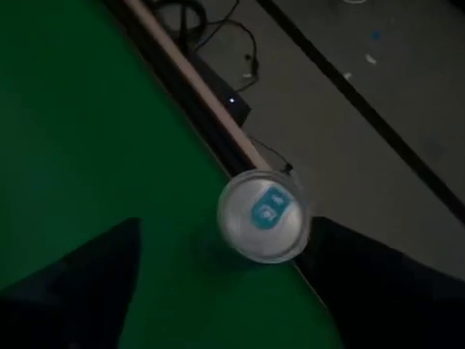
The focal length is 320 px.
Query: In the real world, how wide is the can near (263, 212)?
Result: 2.1in
